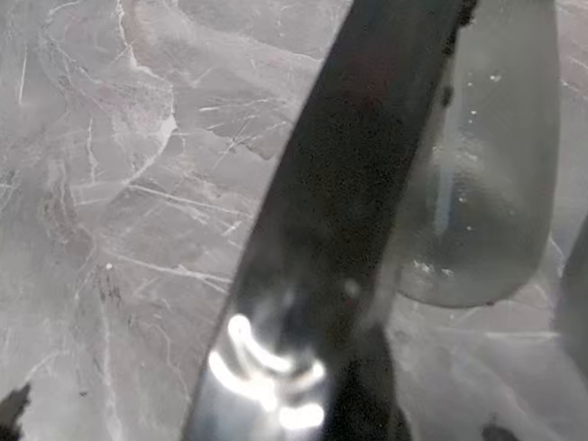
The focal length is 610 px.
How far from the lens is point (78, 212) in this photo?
305 mm

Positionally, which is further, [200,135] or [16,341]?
[200,135]

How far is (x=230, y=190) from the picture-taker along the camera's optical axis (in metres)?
0.31

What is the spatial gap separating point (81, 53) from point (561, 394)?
32.8cm

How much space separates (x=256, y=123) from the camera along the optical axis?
13.20 inches

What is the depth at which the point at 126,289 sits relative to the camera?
0.27 m

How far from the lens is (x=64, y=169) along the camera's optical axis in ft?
1.06

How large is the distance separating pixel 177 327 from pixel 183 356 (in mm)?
13

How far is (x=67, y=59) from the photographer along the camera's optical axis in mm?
391

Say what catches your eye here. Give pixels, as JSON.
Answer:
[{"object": "black nozzle", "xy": [265, 379]}]

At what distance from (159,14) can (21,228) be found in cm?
18.8

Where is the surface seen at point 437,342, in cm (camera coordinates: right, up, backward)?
(5.3, -4.1, -25.1)

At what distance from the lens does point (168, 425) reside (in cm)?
23.7

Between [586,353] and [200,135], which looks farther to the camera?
[200,135]

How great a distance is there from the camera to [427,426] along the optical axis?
0.765 ft

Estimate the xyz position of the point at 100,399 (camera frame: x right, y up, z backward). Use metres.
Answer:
(-0.077, -0.064, -0.245)

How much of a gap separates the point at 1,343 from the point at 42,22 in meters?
0.26

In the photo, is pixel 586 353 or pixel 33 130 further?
pixel 33 130
